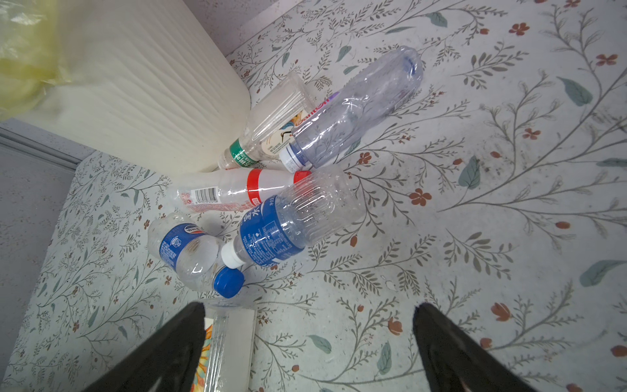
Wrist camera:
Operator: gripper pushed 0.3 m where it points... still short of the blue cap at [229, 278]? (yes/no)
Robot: no
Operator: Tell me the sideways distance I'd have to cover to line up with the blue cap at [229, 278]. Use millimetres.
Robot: left: 90 mm
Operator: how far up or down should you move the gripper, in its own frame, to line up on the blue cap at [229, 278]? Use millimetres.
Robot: down: 105 mm
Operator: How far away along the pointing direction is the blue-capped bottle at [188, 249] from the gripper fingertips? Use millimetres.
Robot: roughly 144 mm
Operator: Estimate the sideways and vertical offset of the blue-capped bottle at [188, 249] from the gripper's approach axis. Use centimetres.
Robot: left: 14.5 cm, down: 8.9 cm
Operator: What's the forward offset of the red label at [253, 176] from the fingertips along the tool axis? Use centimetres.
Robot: roughly 18.9 cm
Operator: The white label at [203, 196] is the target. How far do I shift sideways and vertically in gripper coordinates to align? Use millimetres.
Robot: left: 138 mm, down: 47 mm
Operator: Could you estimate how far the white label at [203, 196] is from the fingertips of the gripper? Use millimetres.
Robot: roughly 241 mm
